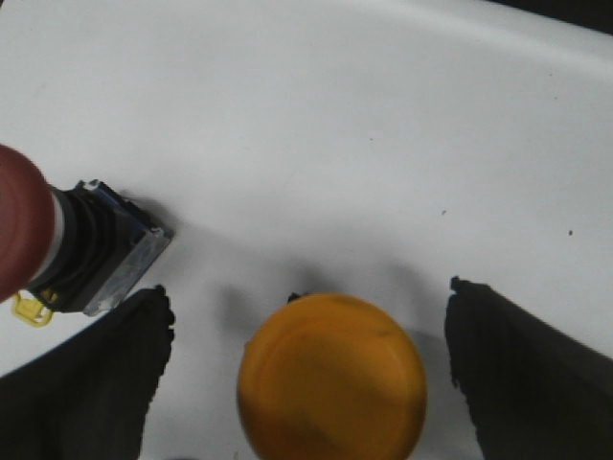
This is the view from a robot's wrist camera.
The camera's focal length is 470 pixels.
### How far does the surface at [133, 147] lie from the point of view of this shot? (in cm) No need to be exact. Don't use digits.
Eighteen centimetres.

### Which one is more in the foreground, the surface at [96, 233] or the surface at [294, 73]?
The surface at [96, 233].

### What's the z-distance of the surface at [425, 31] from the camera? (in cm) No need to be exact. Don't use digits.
Nineteen centimetres.

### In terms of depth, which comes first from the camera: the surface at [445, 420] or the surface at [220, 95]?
The surface at [445, 420].

